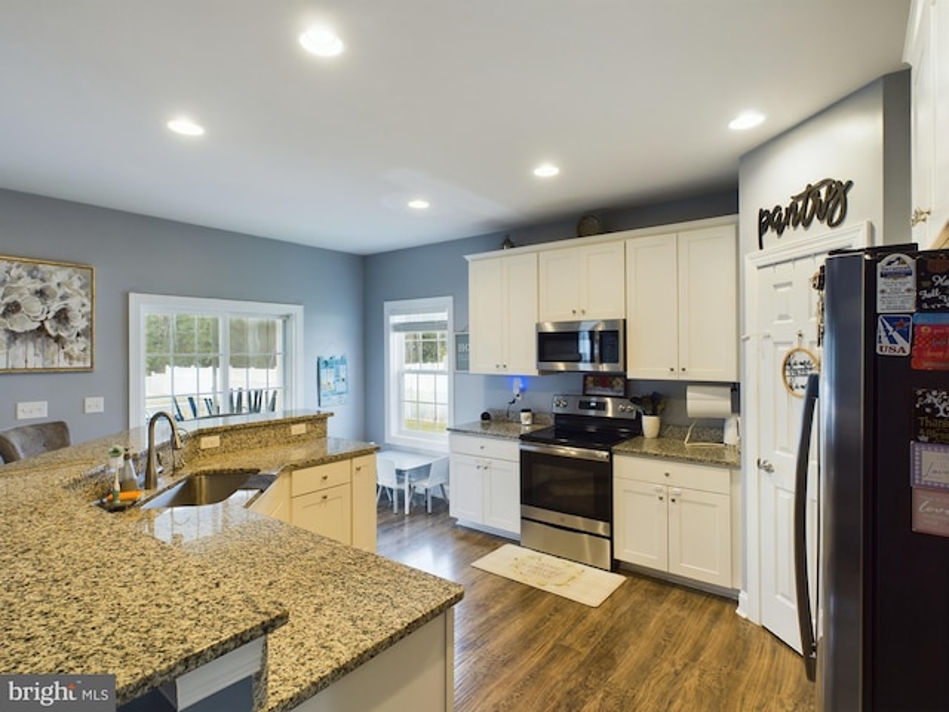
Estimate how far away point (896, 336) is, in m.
0.893
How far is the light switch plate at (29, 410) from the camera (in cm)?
339.5
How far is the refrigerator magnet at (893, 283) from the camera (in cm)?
89.6
